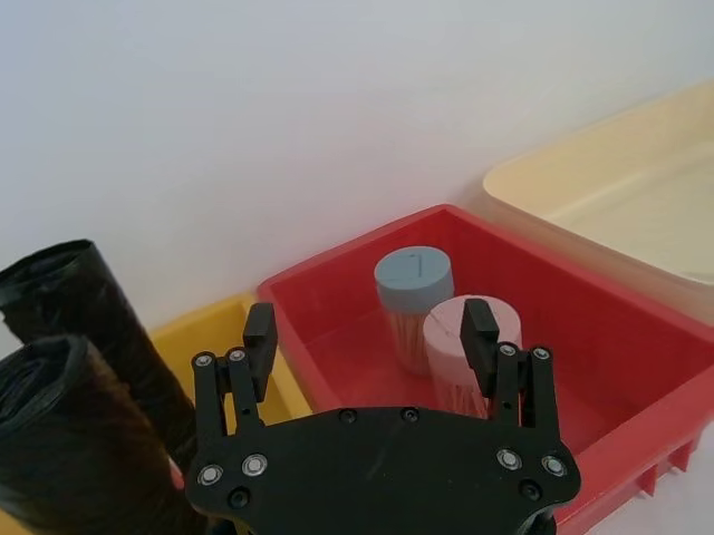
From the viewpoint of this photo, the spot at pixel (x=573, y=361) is 28 cm away.
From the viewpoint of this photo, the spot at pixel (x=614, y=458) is 17 cm away.
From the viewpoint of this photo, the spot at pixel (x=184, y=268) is 31 cm away.
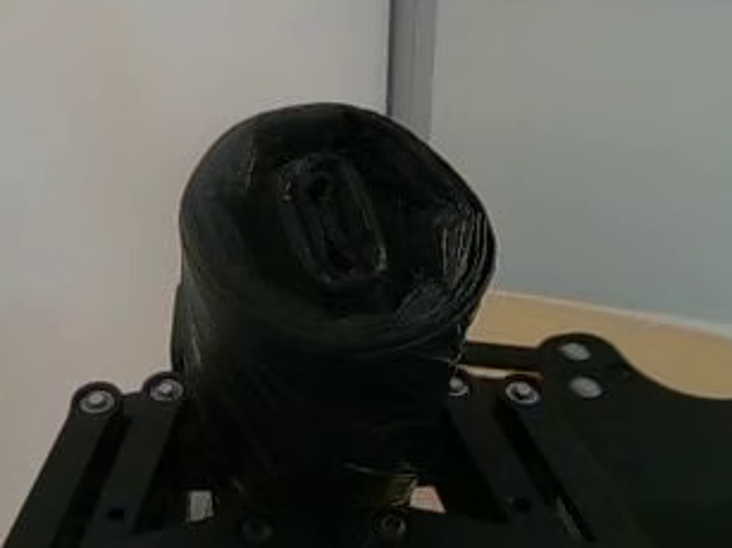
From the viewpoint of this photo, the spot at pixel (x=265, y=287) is 13 cm away.
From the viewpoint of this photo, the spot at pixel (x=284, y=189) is 13 cm away.
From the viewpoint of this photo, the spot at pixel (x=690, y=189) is 88 cm away.
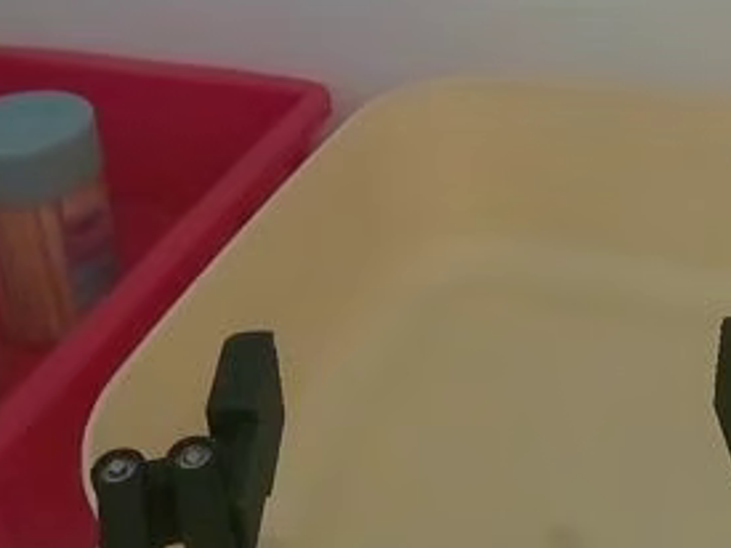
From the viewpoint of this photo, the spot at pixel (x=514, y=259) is 41 cm away.
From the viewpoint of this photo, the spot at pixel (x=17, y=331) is 39 cm away.
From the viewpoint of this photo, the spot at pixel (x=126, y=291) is 30 cm away.
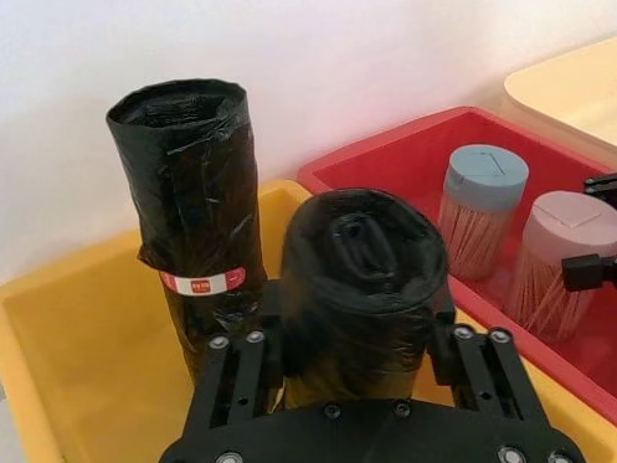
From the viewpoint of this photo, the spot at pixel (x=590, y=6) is 50 cm away.
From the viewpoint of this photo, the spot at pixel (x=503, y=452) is 10 cm away.
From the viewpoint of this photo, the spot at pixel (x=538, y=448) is 10 cm away.
